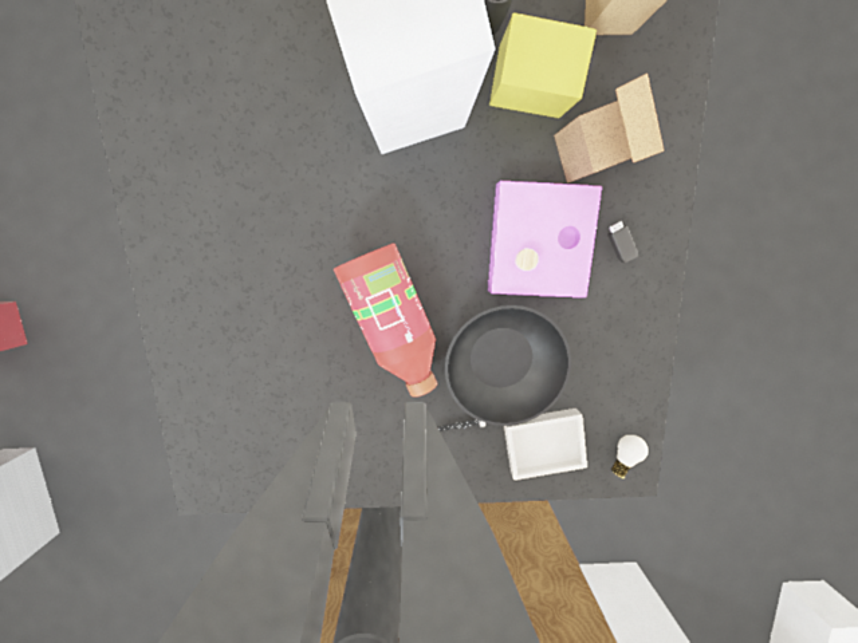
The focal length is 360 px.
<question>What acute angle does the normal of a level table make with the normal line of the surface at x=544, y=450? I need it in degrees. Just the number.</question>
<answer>0</answer>
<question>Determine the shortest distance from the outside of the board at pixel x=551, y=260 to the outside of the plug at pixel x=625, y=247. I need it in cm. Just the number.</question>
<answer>2</answer>
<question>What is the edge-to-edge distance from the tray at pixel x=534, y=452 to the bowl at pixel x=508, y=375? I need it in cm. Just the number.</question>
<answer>2</answer>
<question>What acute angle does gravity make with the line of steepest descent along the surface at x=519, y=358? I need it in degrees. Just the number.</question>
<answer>90</answer>
